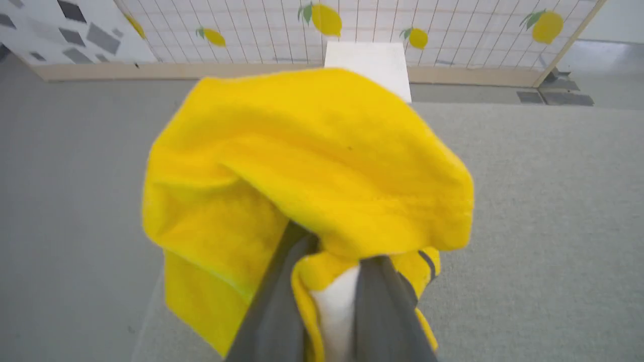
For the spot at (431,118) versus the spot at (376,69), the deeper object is the spot at (376,69).
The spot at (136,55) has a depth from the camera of 79.9cm.
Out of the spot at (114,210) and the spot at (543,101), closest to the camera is the spot at (114,210).
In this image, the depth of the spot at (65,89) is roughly 91.2cm.
